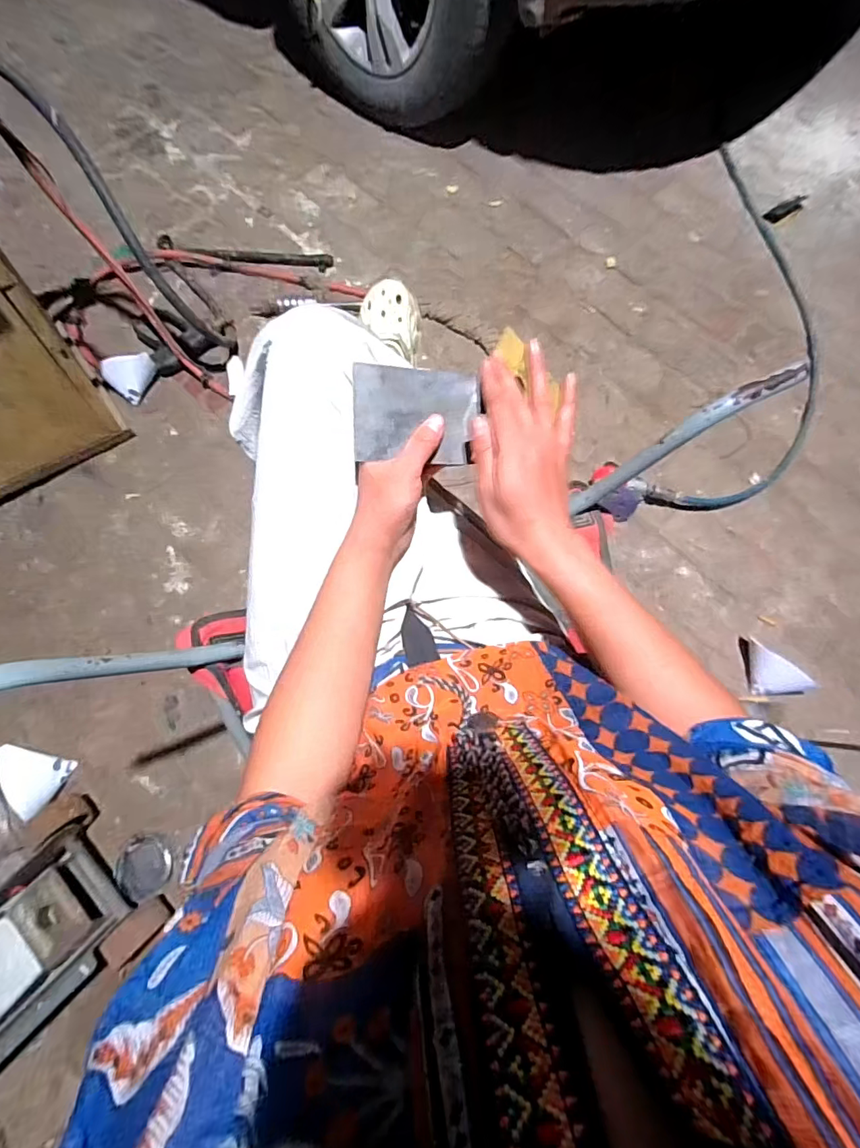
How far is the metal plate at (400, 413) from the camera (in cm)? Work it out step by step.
Opposite edges: (353, 412), (481, 412)
Physical span ≈ 10.5 cm
Span in pixels = 481 - 353 = 128 px
Focal length ≈ 490 px
Depth = focal length * physical span / span in pixels = 490 * 10.5 / 128 = 40.2 cm
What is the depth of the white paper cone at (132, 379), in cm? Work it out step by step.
Opposite edges: (99, 370), (157, 370)
Physical span ≈ 12.9 cm
Span in pixels = 157 - 99 = 58 px
Depth = focal length * physical span / span in pixels = 490 * 12.9 / 58 = 109.0 cm
